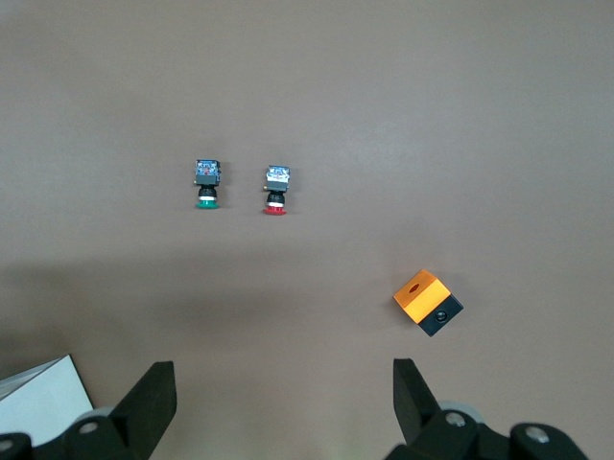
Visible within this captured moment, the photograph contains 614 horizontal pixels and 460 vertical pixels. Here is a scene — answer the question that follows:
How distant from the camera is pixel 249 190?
24.92 inches

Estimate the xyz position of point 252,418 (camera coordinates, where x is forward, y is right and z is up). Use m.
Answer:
(0.683, -0.104, -0.346)

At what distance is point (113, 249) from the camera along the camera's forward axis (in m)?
0.65

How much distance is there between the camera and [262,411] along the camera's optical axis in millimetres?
682

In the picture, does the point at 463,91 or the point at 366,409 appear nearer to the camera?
the point at 463,91

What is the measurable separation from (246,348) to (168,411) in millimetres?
547

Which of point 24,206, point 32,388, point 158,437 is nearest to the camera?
point 158,437

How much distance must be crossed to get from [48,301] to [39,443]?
22.7cm

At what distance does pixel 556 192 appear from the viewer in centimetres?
63.1

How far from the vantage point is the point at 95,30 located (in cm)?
60.3

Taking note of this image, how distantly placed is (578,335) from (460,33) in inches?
22.39

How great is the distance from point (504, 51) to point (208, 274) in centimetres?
62.2

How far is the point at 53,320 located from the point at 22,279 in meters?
0.09

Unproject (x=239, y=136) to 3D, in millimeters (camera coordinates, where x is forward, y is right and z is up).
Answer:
(622, -117, 159)

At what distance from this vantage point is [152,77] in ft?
2.01

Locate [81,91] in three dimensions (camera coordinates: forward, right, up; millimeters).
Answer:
(614, -381, 234)

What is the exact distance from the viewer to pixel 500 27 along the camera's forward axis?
0.60m

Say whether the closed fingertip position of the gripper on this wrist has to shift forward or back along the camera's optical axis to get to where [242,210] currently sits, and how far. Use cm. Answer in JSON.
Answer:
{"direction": "forward", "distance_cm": 47.3}

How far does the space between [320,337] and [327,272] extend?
0.394 feet

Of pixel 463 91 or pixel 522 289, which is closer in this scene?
pixel 463 91

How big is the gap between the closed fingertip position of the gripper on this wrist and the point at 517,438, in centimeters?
9.4

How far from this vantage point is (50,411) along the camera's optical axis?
0.59 metres

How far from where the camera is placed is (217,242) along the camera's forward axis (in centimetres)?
64.4

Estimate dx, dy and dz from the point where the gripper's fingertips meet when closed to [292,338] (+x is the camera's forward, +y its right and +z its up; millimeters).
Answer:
(500, -20, -132)

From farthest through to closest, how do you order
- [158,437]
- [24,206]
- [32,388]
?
[24,206], [32,388], [158,437]

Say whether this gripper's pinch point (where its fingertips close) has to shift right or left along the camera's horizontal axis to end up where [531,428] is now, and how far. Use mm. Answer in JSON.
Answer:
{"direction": "right", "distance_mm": 68}
